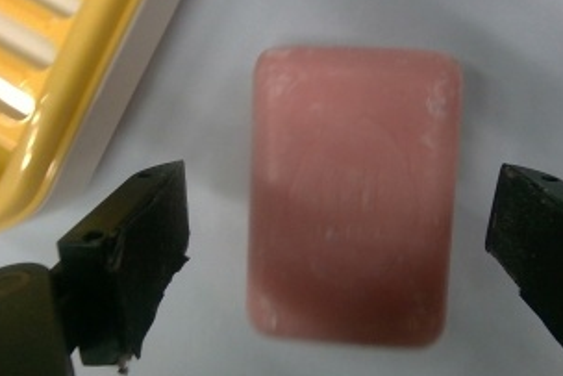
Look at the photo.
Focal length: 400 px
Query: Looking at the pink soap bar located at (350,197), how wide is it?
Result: 5.1 centimeters
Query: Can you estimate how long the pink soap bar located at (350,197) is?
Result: 7.5 centimeters
